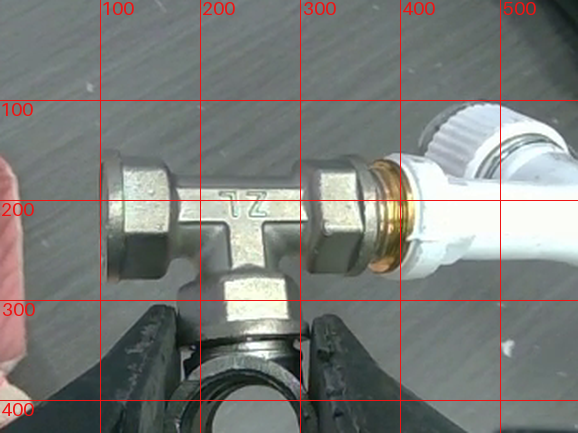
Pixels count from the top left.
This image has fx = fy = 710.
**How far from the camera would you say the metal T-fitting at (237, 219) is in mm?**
135mm

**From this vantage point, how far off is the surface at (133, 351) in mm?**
113mm

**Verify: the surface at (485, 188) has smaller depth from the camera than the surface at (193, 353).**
Nope

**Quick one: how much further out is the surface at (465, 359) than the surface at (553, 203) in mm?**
284mm

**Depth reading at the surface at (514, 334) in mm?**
455mm

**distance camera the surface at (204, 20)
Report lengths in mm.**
505mm

